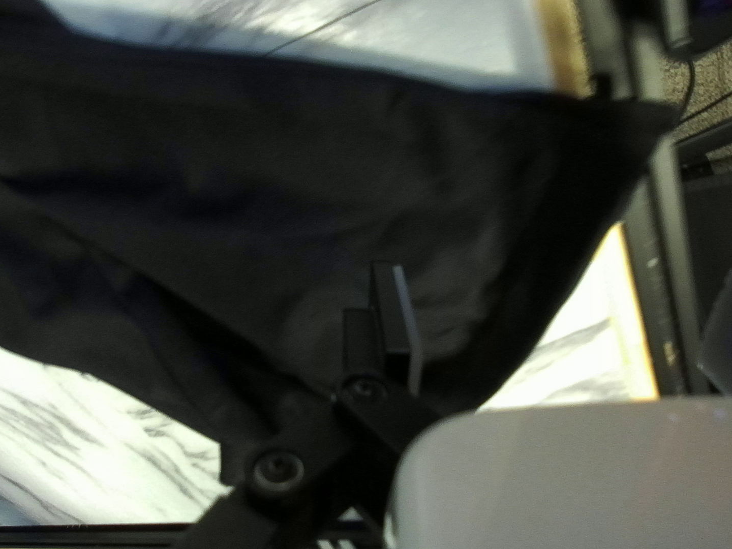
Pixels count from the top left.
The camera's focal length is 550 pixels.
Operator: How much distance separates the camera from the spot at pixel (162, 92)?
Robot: The depth is 20.5 centimetres.
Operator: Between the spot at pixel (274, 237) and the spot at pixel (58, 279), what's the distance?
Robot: They're about 13.0 centimetres apart.
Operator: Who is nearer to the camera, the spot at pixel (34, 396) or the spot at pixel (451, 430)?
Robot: I'd say the spot at pixel (451, 430).
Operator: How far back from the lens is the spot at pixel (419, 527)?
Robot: Looks like 6.5 centimetres.
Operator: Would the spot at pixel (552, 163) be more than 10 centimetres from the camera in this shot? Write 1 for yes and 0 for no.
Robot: 1
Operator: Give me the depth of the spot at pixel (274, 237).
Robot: Its depth is about 22.5 centimetres.
